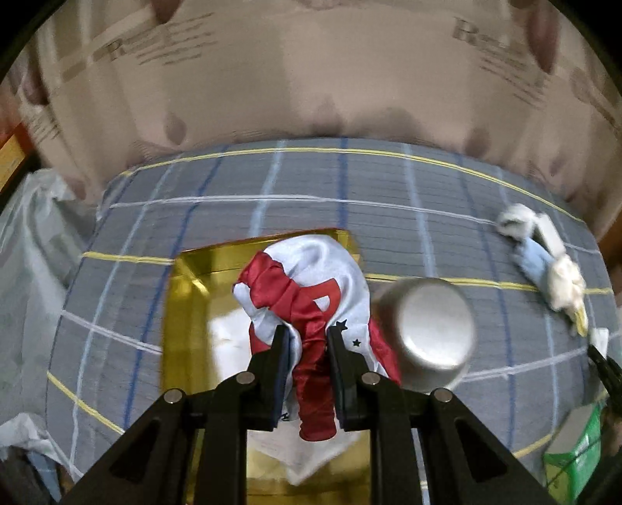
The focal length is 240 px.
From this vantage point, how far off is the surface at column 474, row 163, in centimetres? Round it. about 33 centimetres
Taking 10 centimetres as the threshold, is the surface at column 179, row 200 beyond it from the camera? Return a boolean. true
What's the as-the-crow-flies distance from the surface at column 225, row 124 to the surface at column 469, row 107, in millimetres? about 422 millimetres
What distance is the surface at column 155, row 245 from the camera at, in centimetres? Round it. about 28 centimetres
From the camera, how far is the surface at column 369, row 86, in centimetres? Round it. about 27 centimetres
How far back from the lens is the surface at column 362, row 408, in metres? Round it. about 0.07 metres
